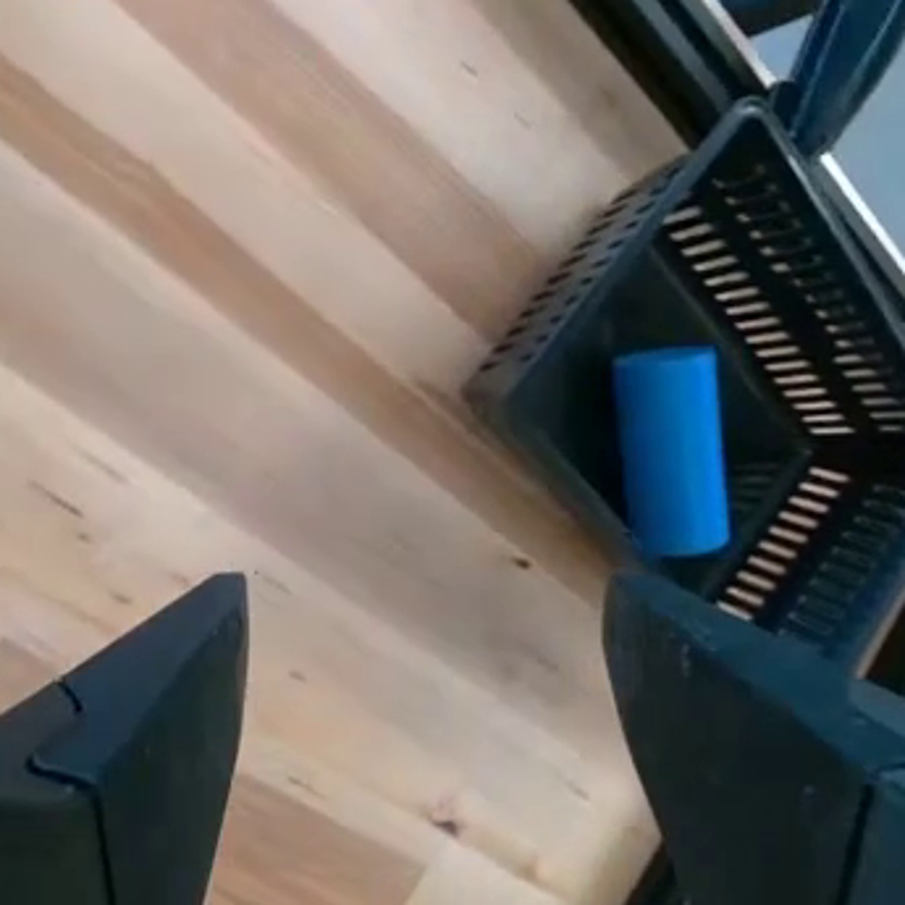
Operator: In the real world, how long is the blue cylinder? Round it. Write numbers in words.
Robot: Six centimetres.
Operator: Work out how far the blue cylinder is from the camera's viewpoint. Round it. Write numbers in words.
Robot: Twenty-six centimetres.
Operator: Hey, how wide's the blue cylinder? Round it. Write numbers in words.
Robot: Three centimetres.
Operator: Work out how far the blue cylinder at pixel <662, 379> is from the black bin at pixel <714, 261>. Round it. Write numbers in words.
Robot: Four centimetres.
